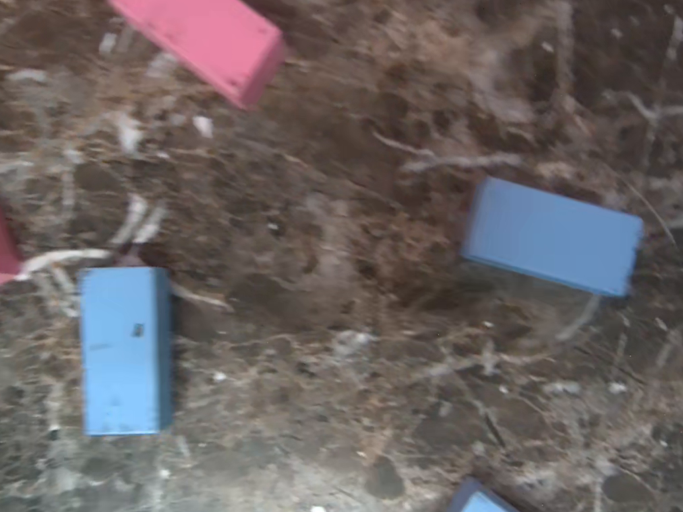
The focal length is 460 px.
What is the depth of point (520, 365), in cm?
18.5
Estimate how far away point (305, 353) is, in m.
0.186
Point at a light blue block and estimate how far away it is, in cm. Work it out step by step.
Location: (125, 294)
Edge pixels: (82, 351), (170, 350)
Apparent size = √((170 − 82)² + (351 − 350)²) = 88 px
True size ≈ 3.2 cm
Depth = focal length × true size / apparent size = 460 × 3.2 / 88 = 16.7 cm
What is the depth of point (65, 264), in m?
0.187
